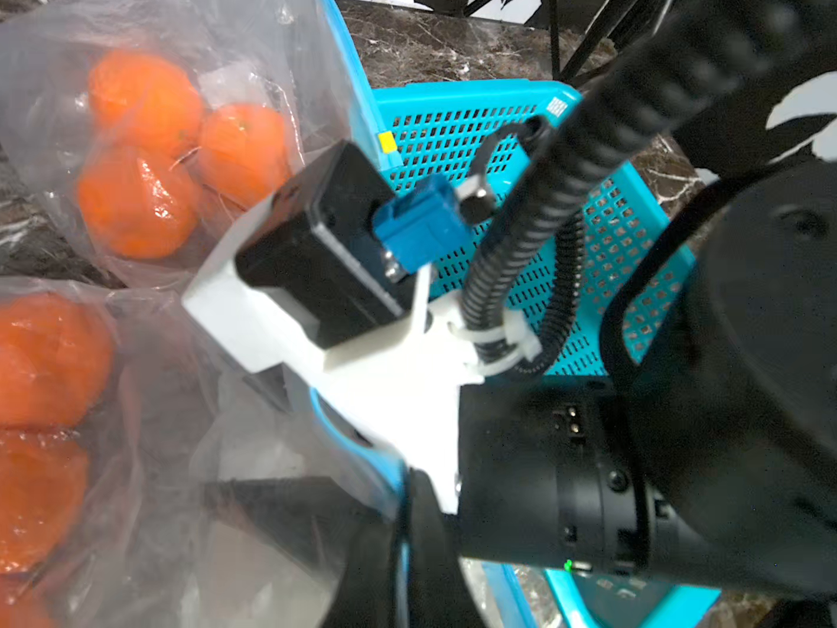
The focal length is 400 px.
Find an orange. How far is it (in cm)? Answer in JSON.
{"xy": [22, 360], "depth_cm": 19.1}
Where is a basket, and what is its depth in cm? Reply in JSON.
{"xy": [439, 119], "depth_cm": 34.4}
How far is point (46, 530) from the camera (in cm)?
18.7
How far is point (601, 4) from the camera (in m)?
0.691
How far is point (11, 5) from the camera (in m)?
0.346
